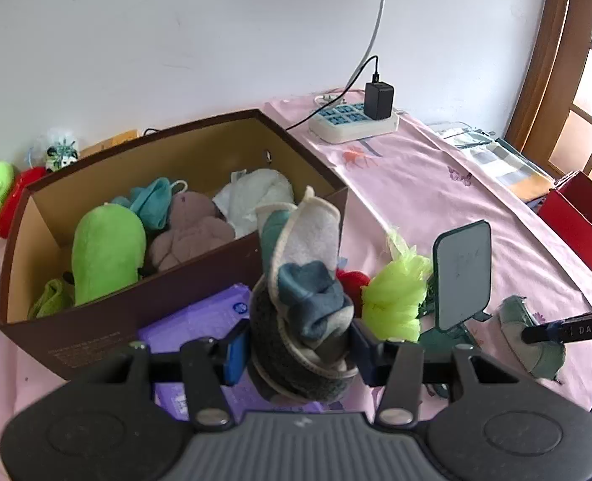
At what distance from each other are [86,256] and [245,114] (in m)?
0.253

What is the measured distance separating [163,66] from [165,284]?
48.4cm

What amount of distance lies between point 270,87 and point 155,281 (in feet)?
1.847

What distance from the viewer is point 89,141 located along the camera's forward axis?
500 millimetres

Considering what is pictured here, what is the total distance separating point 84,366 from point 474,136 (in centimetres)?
107.6

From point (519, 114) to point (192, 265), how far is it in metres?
1.554

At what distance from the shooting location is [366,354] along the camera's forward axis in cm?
10.4

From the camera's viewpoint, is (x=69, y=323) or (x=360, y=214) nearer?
(x=69, y=323)

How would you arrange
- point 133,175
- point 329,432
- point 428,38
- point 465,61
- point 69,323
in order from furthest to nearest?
point 465,61
point 428,38
point 133,175
point 69,323
point 329,432

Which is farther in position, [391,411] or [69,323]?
[69,323]

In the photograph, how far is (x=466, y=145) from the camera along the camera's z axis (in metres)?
0.759

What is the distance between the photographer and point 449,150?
526 mm

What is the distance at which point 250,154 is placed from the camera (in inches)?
16.05

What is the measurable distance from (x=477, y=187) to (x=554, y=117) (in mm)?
1179

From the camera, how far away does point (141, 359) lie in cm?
7.8

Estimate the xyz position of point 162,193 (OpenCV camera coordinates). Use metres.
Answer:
(-0.139, -0.049, 0.304)

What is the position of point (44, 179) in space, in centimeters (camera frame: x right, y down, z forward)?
(-29.4, -7.4, 27.2)

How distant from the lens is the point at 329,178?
0.275 metres

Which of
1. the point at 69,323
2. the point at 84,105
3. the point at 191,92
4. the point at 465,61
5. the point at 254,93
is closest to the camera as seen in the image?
the point at 69,323

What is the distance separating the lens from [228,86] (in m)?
0.578

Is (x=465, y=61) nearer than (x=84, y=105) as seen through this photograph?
No

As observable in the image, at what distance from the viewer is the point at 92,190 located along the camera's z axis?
319mm

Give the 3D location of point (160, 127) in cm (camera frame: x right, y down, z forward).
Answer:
(-27.7, -23.1, 56.4)
